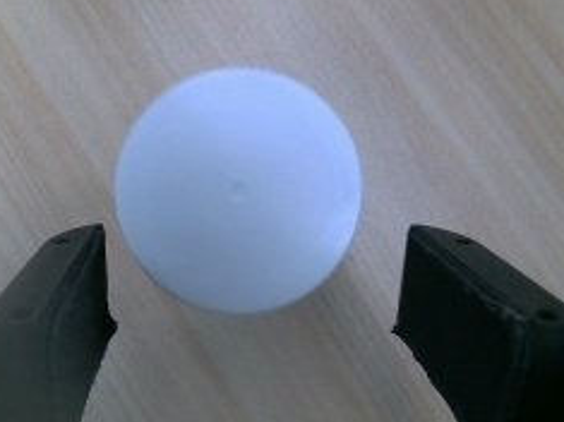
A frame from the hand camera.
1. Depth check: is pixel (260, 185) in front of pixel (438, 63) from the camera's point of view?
yes
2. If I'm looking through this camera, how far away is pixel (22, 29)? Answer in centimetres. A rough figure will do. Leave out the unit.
13
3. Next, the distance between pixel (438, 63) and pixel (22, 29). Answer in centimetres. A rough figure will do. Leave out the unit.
11
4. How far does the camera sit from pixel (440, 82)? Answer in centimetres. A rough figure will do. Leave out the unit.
15
